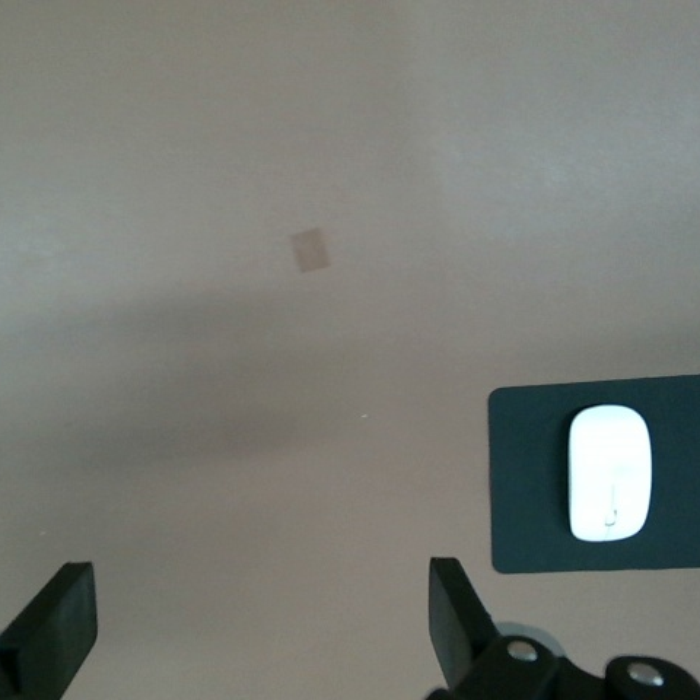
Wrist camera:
The gap from the gripper tips to the mouse seen at [608, 436] is around 35.2 centimeters.
